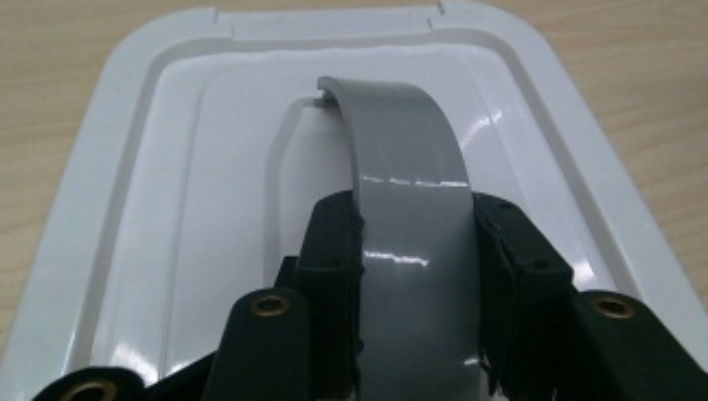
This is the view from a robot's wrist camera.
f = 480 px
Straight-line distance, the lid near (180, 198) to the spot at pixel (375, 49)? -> 99 mm
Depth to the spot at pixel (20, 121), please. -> 175 mm
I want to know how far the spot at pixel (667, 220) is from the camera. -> 163 mm
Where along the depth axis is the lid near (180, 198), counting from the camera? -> 149 mm
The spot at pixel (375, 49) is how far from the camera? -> 196 mm
